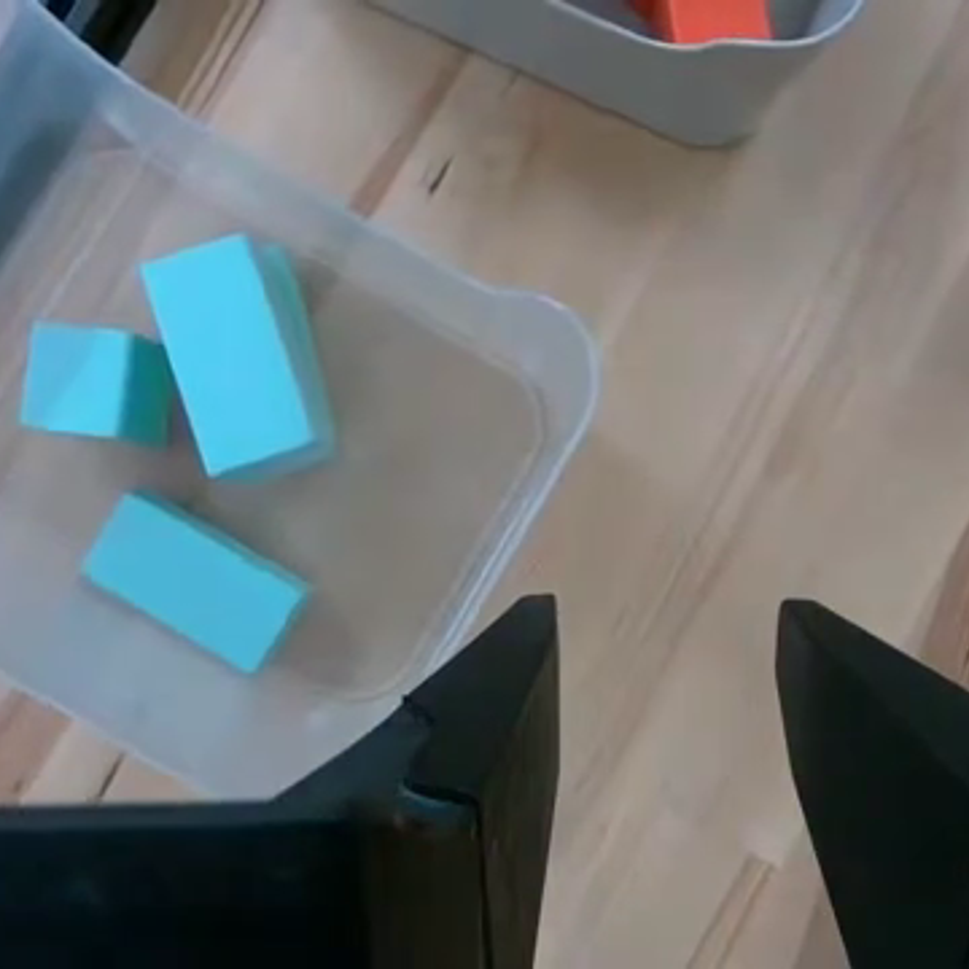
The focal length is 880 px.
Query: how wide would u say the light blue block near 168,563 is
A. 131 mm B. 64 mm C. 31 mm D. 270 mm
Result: C
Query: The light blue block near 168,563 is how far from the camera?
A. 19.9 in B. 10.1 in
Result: B
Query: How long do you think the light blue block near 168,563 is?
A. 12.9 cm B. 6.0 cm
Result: B
